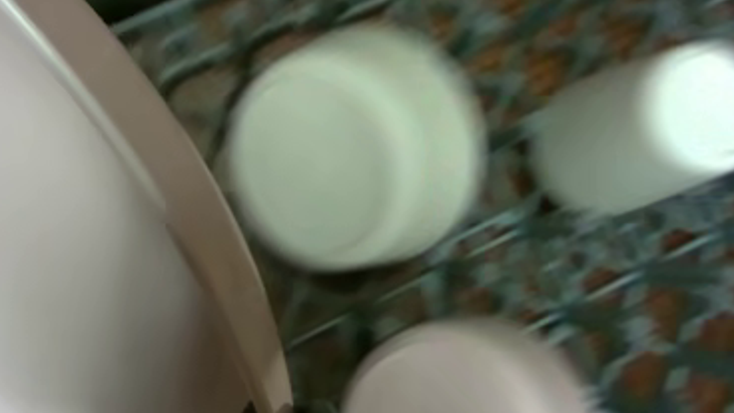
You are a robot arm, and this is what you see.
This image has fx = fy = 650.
The distance between the lens and pixel 607,276 is 15.9 inches.
Pixel 513,378 and pixel 401,2 sit about 9.0 inches from each other.
As far as I can tell, pixel 607,404 is 15.6 inches from the camera.
The distance of pixel 607,276 from pixel 607,404 is about 2.9 inches.
Of pixel 513,378 and pixel 479,212, nearest the camera position is pixel 513,378.
The depth of pixel 401,2 is 15.5 inches.
